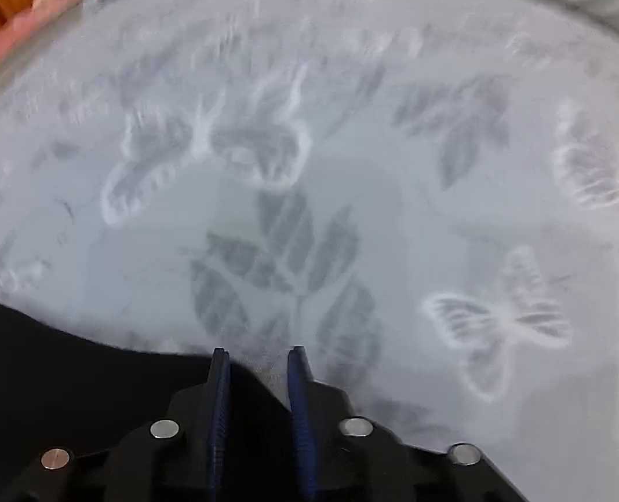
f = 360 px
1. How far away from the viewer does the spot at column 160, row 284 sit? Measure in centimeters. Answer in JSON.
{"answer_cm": 16.4}
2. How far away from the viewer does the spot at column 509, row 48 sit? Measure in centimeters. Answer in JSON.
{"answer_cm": 25.5}
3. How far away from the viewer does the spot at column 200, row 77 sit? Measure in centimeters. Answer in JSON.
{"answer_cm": 27.2}
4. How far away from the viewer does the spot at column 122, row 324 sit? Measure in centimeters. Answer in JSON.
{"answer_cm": 15.5}
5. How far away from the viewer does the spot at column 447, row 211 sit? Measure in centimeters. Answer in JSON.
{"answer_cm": 16.7}
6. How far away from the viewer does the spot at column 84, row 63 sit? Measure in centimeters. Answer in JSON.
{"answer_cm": 37.2}
